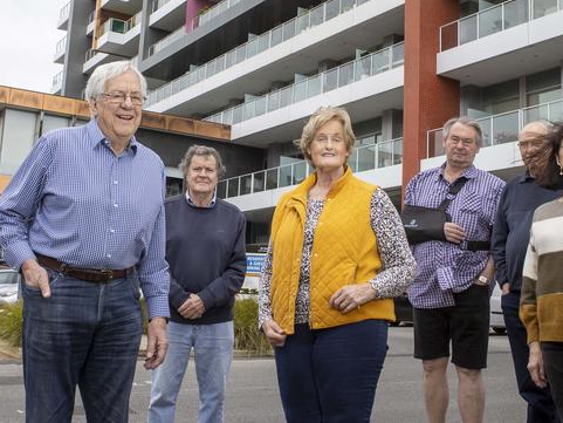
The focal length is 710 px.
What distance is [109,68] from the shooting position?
11.6 ft

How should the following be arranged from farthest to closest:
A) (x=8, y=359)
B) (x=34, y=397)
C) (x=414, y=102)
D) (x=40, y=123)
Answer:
(x=40, y=123), (x=414, y=102), (x=8, y=359), (x=34, y=397)

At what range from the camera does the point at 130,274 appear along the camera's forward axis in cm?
350

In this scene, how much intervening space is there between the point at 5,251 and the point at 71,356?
0.58 metres

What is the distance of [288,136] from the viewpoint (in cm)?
3388

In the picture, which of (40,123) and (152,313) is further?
(40,123)

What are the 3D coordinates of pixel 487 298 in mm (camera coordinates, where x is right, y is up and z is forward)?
(1471, -619, 5095)

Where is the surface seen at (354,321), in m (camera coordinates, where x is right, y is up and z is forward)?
(0.36, -0.55, 3.56)

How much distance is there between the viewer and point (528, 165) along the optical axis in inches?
190

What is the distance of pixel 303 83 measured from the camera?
29946 mm

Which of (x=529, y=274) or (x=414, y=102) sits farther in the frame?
(x=414, y=102)

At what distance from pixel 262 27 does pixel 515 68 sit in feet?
55.0

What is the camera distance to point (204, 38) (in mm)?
37835

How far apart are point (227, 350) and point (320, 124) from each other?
2005 millimetres

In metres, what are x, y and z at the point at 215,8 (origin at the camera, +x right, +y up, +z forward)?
(-3.41, 10.55, 37.12)

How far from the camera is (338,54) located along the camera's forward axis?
31016mm

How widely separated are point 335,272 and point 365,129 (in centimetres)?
2742

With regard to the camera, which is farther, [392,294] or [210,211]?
[210,211]

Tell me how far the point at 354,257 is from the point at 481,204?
199 centimetres

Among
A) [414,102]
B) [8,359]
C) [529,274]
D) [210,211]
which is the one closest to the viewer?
[529,274]

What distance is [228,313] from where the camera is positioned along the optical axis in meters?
5.16

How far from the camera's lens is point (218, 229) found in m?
5.17

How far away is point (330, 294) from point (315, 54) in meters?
28.4
